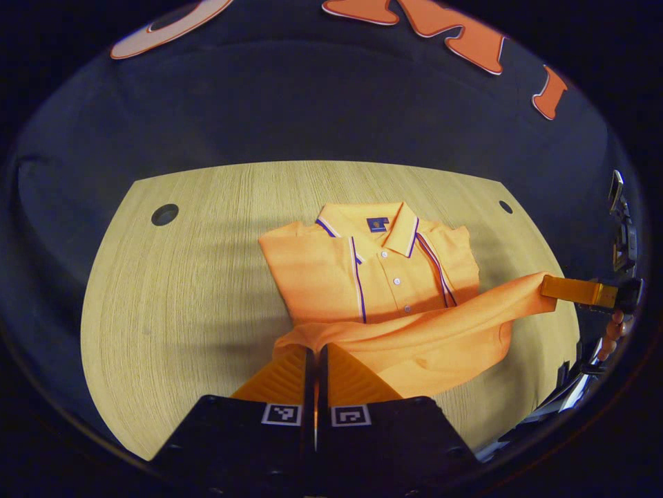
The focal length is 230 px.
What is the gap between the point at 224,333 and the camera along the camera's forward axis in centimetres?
22.5

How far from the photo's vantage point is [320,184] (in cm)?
39.9

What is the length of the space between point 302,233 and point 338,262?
0.232ft

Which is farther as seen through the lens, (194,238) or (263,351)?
(194,238)

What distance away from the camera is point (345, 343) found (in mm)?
164

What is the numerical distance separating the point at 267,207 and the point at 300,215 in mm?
58

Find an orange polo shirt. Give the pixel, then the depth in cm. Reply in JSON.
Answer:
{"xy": [378, 277], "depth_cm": 30.4}

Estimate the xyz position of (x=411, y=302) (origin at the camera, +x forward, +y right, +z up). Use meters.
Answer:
(0.289, 0.115, -0.085)

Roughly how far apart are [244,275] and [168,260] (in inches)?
5.02

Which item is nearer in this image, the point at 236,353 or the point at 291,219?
the point at 236,353

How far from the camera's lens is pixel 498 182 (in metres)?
0.57

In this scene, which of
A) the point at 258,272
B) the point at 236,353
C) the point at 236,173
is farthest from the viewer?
the point at 236,173

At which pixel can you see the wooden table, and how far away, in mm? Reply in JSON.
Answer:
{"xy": [185, 297], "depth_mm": 238}

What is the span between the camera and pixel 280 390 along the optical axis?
0.276 feet

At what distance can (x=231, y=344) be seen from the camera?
22.0cm

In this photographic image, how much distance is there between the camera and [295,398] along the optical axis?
7.9 centimetres

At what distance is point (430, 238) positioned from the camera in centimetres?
36.6

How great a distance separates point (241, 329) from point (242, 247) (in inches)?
5.18

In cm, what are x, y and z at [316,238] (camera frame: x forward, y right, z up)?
(31.4, -2.1, 1.6)
